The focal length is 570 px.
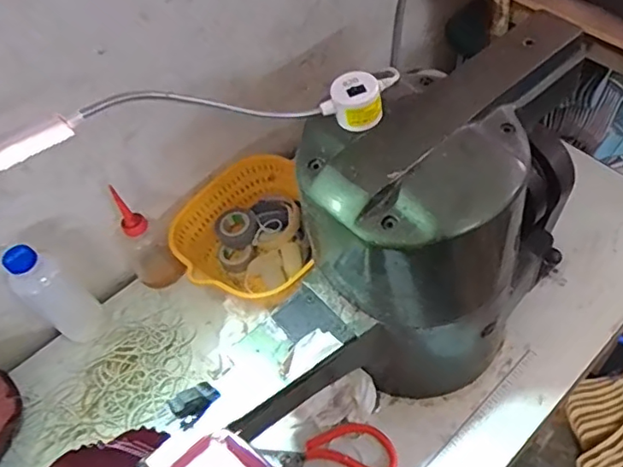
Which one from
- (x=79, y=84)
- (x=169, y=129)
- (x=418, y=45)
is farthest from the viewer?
(x=418, y=45)

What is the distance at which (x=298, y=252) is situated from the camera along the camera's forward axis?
32.32 inches

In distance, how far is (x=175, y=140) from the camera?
0.814 meters

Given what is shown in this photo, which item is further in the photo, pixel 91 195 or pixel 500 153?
pixel 91 195

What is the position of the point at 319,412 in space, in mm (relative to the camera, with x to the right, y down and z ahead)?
(11, 210, 673)

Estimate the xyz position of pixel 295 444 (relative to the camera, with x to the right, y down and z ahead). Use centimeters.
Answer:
(-1.7, 24.5, 67.4)

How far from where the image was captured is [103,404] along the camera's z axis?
2.445ft

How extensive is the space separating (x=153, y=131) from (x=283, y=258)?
23.7 cm

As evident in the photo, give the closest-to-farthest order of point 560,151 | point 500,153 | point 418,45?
point 500,153 < point 560,151 < point 418,45

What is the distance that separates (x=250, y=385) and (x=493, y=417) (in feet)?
0.980

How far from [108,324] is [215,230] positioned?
191 millimetres

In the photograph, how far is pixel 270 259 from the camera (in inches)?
32.24

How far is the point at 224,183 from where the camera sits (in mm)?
830

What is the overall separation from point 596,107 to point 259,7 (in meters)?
0.565

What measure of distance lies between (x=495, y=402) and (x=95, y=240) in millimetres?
558

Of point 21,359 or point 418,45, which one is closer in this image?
point 21,359

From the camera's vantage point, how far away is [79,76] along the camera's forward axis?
67.5cm

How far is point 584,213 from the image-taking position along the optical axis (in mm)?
770

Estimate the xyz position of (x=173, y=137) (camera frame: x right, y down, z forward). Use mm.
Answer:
(-183, -130, 805)

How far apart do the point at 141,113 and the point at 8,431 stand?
408 millimetres

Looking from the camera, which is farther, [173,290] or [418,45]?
[418,45]

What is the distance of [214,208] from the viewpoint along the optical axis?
842mm

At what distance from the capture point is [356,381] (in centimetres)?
66.0
